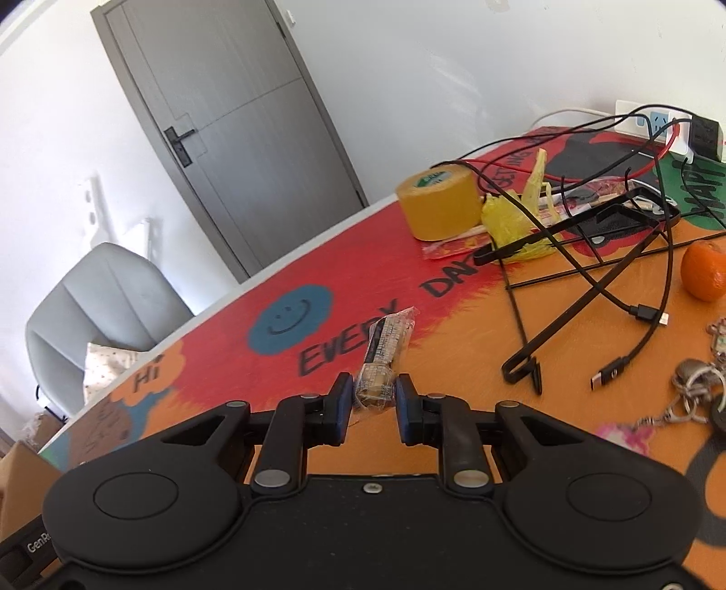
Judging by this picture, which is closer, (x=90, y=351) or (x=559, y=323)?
(x=559, y=323)

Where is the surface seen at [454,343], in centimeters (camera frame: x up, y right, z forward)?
(-2.9, 5.4, 22.1)

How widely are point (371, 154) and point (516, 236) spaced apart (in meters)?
1.352

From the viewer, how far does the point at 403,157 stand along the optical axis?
47.04 inches

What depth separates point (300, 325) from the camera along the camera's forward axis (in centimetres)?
30.5

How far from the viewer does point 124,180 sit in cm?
129.4

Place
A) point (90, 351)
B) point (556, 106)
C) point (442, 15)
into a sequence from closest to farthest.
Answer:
point (556, 106) < point (442, 15) < point (90, 351)

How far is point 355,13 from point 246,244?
130.3 centimetres

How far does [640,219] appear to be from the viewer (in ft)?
0.717

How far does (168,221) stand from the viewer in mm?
1500

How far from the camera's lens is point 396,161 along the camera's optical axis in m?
1.270

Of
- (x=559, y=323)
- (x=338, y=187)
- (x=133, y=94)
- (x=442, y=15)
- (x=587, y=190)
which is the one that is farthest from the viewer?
(x=338, y=187)

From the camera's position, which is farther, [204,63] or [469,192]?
[204,63]

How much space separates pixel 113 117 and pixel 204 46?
57.6 centimetres

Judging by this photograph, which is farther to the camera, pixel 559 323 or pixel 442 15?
pixel 442 15

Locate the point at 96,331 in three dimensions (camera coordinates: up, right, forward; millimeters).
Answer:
(-83, -733, 675)

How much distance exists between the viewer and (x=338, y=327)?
281mm

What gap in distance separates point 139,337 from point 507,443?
948 mm

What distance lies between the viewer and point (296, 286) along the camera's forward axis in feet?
1.186

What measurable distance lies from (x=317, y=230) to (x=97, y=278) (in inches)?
52.50

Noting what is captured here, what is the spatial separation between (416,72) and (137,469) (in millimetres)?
1007

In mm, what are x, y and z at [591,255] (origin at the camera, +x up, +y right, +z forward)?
(34, 171, 225)

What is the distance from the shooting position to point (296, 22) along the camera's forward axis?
116.0 cm
